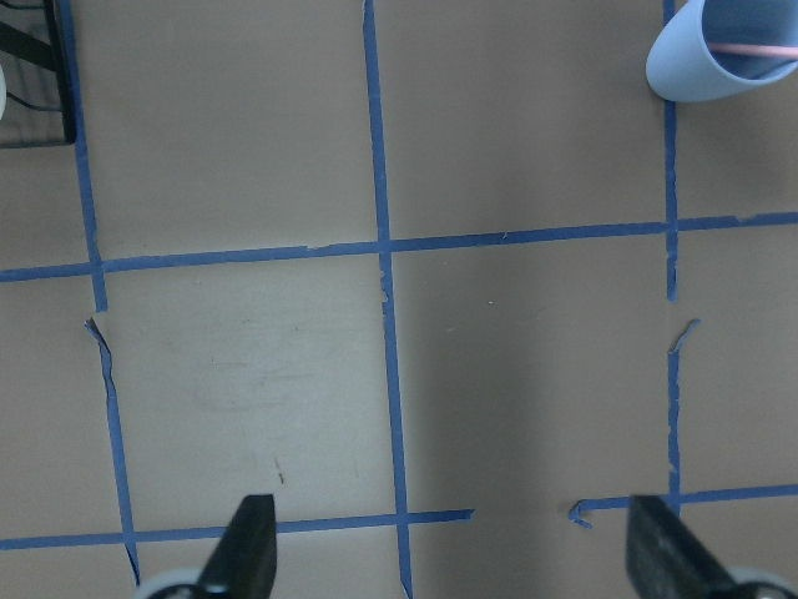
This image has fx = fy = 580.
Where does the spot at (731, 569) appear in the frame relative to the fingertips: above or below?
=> Below.
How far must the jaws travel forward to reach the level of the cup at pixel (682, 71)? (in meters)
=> 0.27
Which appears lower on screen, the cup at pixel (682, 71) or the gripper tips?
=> The gripper tips.
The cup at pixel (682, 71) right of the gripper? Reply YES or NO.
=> YES.
